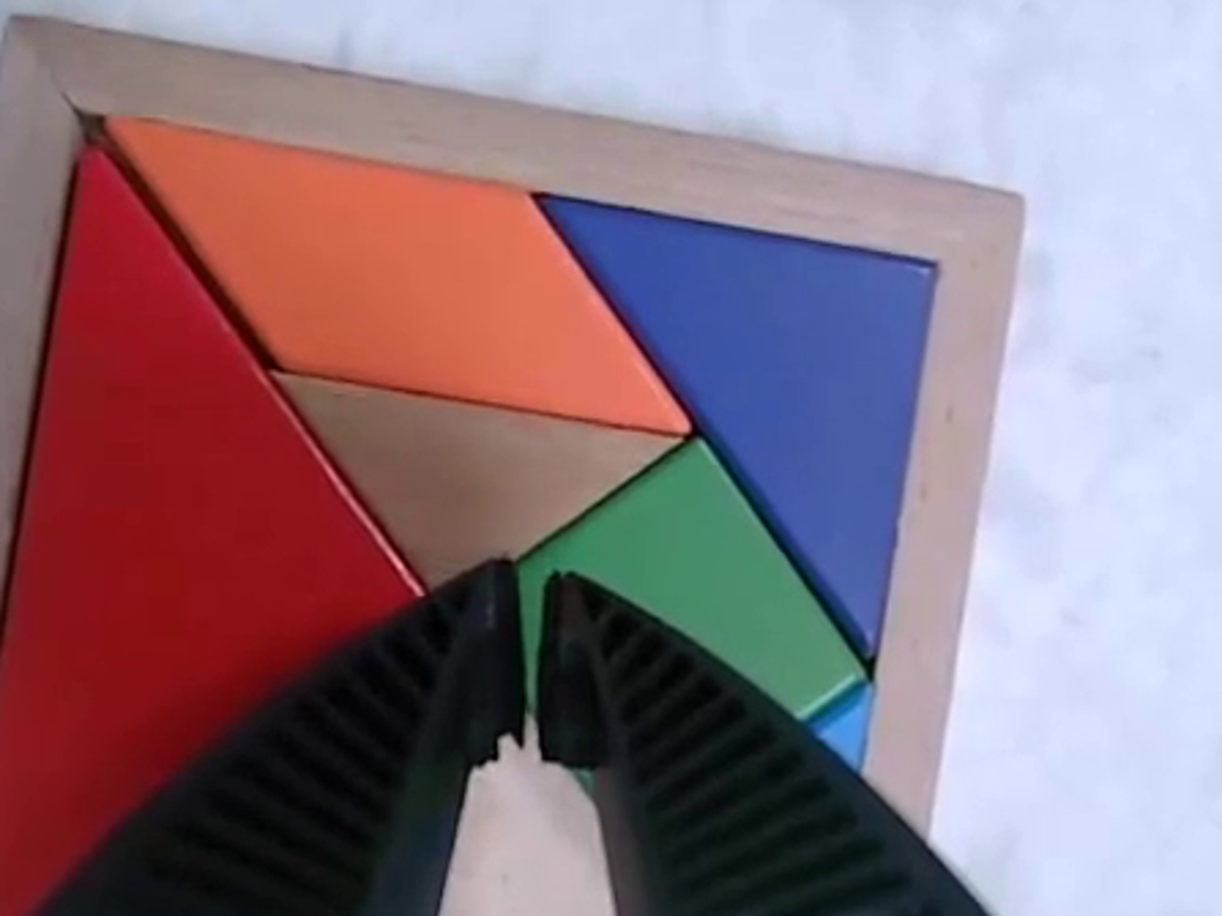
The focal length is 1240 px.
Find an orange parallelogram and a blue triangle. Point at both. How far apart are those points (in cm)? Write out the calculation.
Orange parallelogram: pixel (392, 272), depth ≈ 14.3 cm
Blue triangle: pixel (777, 359), depth ≈ 14.3 cm
Gap in the image plane ≈ 4.6 cm
Depth gap = 14.3 - 14.3 = 0.0 cm
Straight-line distance = √(gap in the image plane² + depth gap²) = √(4.6² + 0.0²) = 4.6 cm
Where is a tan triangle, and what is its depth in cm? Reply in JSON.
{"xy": [460, 479], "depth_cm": 14.3}
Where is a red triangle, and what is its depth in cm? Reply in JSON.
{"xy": [162, 600], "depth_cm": 14.3}
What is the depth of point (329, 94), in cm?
14.3
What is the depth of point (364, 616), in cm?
14.3
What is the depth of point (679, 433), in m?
0.143
